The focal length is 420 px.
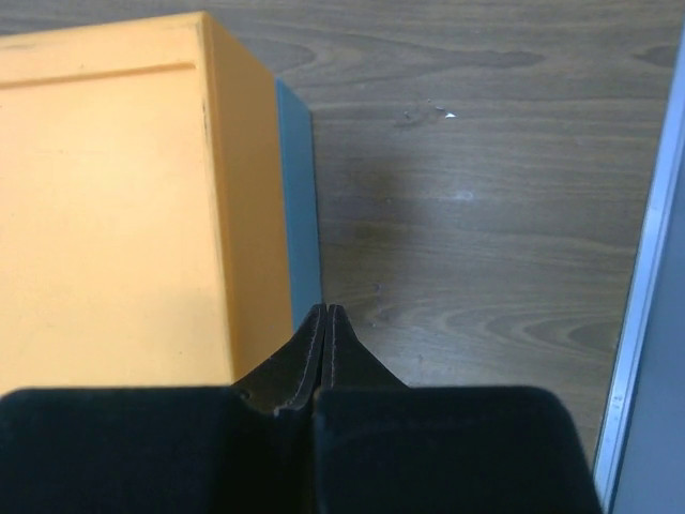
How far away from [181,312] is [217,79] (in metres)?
0.07

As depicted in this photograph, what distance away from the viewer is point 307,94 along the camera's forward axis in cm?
26.4

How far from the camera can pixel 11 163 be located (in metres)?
0.14

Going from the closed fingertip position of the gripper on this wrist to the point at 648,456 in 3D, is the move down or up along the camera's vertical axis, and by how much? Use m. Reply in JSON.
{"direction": "down", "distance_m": 0.107}

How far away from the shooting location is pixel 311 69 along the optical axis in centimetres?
26.1

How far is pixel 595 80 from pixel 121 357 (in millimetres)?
279

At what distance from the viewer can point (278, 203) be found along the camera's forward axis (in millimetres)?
184

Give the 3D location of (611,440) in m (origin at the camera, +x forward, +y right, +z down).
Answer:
(0.270, 0.173, 0.118)

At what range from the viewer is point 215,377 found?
0.461 feet

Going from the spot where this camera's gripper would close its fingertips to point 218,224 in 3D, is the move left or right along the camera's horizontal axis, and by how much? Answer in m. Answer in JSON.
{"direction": "left", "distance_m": 0.034}

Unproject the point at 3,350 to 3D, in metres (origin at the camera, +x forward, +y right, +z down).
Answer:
(0.151, -0.124, 0.033)

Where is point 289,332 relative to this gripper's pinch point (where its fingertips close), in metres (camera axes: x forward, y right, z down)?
(0.047, -0.020, 0.015)

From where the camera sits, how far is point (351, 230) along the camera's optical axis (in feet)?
0.90

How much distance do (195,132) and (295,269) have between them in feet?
0.34

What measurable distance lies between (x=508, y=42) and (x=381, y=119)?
3.37 inches

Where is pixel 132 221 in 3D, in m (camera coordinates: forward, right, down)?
(0.137, -0.070, -0.012)

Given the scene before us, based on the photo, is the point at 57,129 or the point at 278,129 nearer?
the point at 57,129

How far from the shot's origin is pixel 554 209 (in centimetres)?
25.4

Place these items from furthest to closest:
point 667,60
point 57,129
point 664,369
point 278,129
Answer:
point 664,369 > point 667,60 > point 278,129 > point 57,129

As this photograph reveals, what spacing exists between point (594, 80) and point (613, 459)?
0.24 m

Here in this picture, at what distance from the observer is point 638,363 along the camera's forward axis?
0.26 m

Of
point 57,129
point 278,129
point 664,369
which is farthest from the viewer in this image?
point 664,369

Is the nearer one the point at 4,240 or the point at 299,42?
the point at 4,240

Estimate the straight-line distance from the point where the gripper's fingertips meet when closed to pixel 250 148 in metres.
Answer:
0.07

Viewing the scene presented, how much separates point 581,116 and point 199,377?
248 mm

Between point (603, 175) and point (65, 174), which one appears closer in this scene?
point (65, 174)

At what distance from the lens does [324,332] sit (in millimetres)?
117
